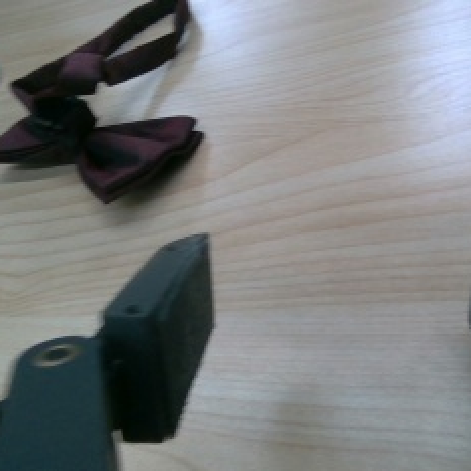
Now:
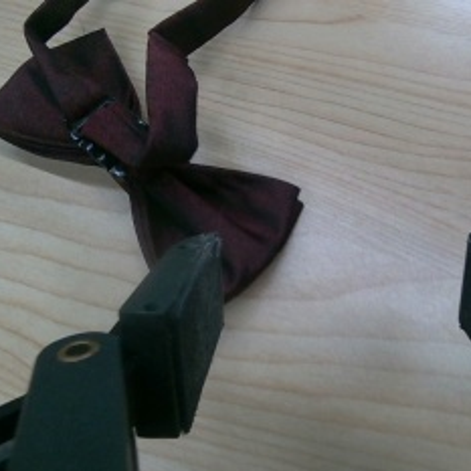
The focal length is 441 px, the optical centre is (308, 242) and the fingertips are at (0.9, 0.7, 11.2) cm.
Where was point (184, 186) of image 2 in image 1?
[109, 133]
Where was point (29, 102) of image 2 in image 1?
[18, 134]
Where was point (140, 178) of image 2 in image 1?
[81, 141]
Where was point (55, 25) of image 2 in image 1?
[40, 86]
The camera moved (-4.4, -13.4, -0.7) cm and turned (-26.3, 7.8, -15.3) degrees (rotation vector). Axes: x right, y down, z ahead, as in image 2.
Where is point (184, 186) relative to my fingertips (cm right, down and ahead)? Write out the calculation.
Same point in image 1: (109, 133)
Lens distortion: small
Corrected for the turn = (109, 133) rotated by (26.3, -7.8, 15.3) degrees = (36, -242)
Disparity in y = -242 - 186 = -428 px
Pixels from centre = -242 - 242 = -484 px
Depth = (focal length * move down - pixels from centre * move ahead) / disparity = (441 * (-13.4) - (-484) * (-0.7)) / (-428) = (-5909.4 - 338.8) / (-428) = -6248.2 / (-428) = 14.6 cm
Right of the camera = (x - centre x) * depth / focal length = (184 - 308) * 14.6 / 441 = -4.1 cm
Down from the camera = (y - centre y) * depth / focal length = (186 - 242) * 14.6 / 441 = -1.9 cm
From the fingertips = (right, down, depth) - fingertips = (-4.1, -1.9, 14.6) - (0.9, 0.7, 11.2) = (-5.0, -2.6, 3.4) cm
Between the fingers? no
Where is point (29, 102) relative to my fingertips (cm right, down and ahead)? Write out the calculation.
Same point in image 1: (18, 134)
Lens distortion: small
Corrected for the turn = (18, 134) rotated by (26.3, -7.8, 15.3) degrees = (-111, -300)
Disparity in y = -300 - 102 = -402 px
Pixels from centre = -300 - 242 = -542 px
Depth = (focal length * move down - pixels from centre * move ahead) / disparity = (441 * (-13.4) - (-542) * (-0.7)) / (-402) = (-5909.4 - 379.4) / (-402) = -6288.8 / (-402) = 15.6 cm
Right of the camera = (x - centre x) * depth / focal length = (29 - 308) * 15.6 / 441 = -9.9 cm
Down from the camera = (y - centre y) * depth / focal length = (102 - 242) * 15.6 / 441 = -5.0 cm
From the fingertips = (right, down, depth) - fingertips = (-9.9, -5.0, 15.6) - (0.9, 0.7, 11.2) = (-10.8, -5.7, 4.4) cm
Between the fingers? no
